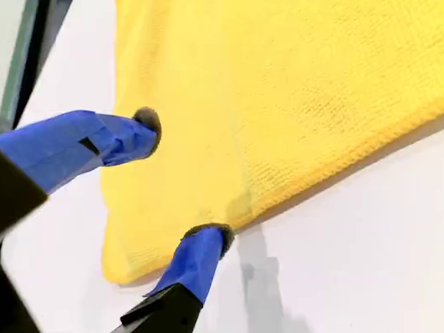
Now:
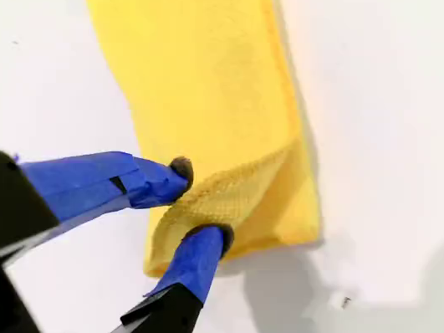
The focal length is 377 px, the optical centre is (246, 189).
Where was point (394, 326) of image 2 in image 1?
out of view
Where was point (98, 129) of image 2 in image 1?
[61, 210]
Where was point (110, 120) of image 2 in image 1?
[71, 202]
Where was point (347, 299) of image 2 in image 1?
out of view
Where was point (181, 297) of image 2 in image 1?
on the gripper
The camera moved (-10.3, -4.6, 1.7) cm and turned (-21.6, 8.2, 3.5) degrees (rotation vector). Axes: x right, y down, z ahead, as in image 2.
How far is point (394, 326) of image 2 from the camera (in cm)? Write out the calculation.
Same point in image 1: out of view, so can't triangulate
Estimated depth ≈ 16.5 cm
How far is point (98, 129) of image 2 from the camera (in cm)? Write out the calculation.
Same point in image 1: (61, 210)
Lens distortion: small
With the camera's turn undone = (61, 210) rotated by (21.6, -8.2, -3.5) degrees = (-26, 74)
Disparity in x = -26 - 98 = -124 px
Pixels from centre = -26 - 246 = -272 px
Depth = (focal length × move right - pixels from centre × move ahead) / disparity = (377 × (-10.3) - (-272) × 1.7) / (-124) = (-3883.1 - (-462.4)) / (-124) = -3420.7 / (-124) = 27.6 cm
